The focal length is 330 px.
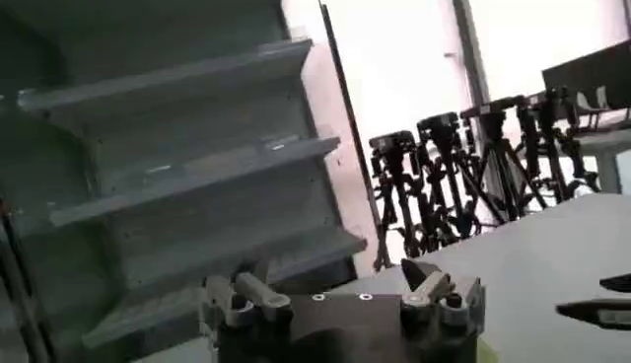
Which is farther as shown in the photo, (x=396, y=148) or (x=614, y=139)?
(x=614, y=139)

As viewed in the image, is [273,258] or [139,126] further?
[139,126]

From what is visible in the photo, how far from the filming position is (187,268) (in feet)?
4.338

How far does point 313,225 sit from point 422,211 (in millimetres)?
479

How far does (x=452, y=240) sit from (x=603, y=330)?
3.244ft

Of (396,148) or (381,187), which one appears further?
(381,187)

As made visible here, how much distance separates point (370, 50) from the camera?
1730 millimetres

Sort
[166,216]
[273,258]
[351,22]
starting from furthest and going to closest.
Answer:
[351,22], [166,216], [273,258]

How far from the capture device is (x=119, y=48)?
1.301m

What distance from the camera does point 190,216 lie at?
1.327 m

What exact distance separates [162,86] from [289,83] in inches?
22.03

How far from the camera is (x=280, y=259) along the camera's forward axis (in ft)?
3.763

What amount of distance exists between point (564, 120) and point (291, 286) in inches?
55.35

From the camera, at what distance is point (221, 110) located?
1.378 metres

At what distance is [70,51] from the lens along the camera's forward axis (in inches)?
49.62

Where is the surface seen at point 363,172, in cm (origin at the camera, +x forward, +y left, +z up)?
(100.6, -14.4, 4.2)

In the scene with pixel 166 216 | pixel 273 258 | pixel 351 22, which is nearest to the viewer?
pixel 273 258

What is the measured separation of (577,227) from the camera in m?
0.621

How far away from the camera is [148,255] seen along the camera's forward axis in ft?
4.244

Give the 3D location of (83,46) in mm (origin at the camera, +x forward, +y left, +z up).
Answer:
(1269, 917, 545)

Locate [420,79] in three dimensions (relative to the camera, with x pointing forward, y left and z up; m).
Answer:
(1.810, -0.579, 0.592)

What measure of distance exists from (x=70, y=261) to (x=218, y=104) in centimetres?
77.3

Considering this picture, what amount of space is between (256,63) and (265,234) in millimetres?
688
